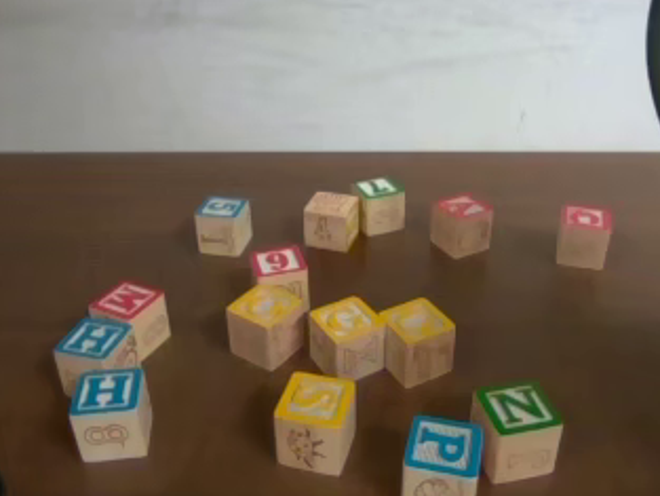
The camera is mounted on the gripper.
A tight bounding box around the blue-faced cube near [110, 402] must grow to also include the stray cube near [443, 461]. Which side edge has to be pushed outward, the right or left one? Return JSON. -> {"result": "right"}
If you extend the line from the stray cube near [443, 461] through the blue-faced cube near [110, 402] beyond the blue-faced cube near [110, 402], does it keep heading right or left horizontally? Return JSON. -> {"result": "left"}
